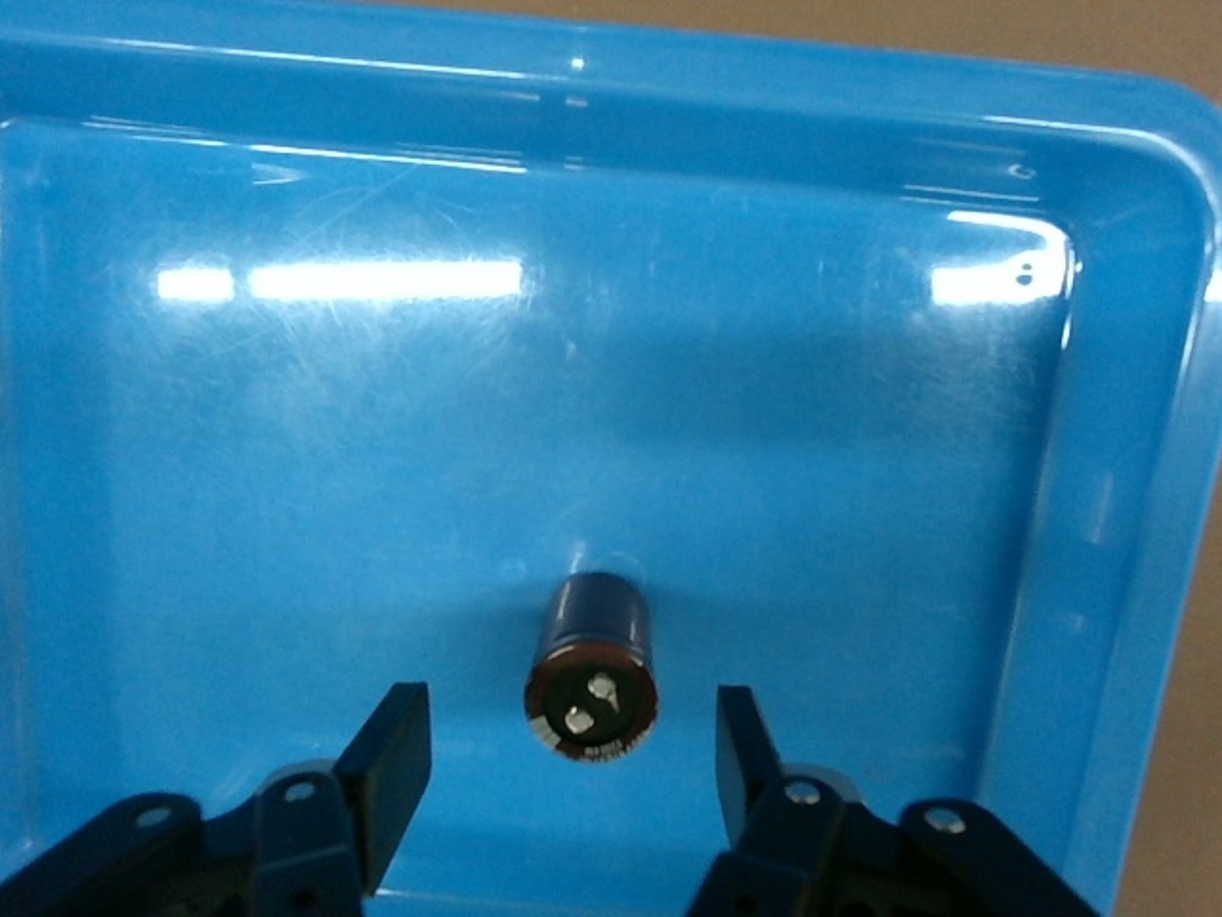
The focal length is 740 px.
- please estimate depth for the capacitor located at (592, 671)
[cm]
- Approximately 16.0 cm.
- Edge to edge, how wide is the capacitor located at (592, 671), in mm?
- roughly 26 mm
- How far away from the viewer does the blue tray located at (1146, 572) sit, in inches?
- 7.0 in from the camera.
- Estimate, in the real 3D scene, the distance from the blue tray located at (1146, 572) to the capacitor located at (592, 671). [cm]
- Roughly 13.7 cm.
